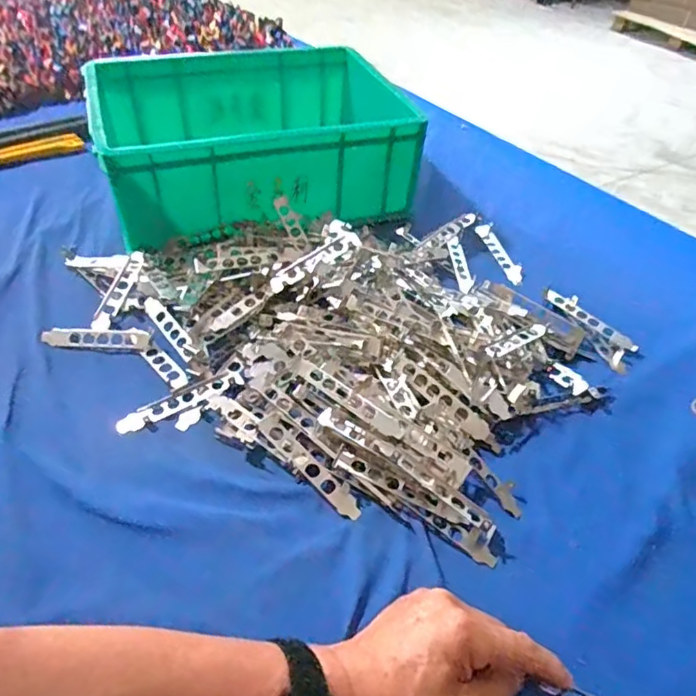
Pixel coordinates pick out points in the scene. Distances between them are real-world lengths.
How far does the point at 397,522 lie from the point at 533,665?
0.490 feet

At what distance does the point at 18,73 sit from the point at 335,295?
86.8 cm

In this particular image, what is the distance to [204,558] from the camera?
43.4 cm

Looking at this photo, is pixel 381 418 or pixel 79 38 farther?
pixel 79 38

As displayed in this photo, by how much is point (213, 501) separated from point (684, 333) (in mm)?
563

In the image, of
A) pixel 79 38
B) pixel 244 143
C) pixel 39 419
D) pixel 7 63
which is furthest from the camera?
pixel 79 38

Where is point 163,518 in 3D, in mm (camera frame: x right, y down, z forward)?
(-151, 140, 456)

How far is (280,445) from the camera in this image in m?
0.493

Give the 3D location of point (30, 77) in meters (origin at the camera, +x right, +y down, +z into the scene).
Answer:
(-0.601, -0.511, 1.048)

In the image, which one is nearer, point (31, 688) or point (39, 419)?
point (31, 688)

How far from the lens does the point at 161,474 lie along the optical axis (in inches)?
19.07

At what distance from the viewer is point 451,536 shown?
0.451 meters

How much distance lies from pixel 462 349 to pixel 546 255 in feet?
0.911

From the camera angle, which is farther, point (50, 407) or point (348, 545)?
point (50, 407)

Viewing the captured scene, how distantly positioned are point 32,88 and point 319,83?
1.838ft

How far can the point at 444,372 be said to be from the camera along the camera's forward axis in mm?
544

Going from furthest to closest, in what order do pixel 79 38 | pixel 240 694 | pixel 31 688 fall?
pixel 79 38 → pixel 240 694 → pixel 31 688

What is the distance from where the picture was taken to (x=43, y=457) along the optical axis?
0.491 meters

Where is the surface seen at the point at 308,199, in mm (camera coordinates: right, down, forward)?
(-52, -197, 733)

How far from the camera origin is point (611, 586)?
0.427 meters

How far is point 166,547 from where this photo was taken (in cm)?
44.0

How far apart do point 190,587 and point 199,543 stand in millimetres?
35

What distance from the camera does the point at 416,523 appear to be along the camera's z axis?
45.7cm
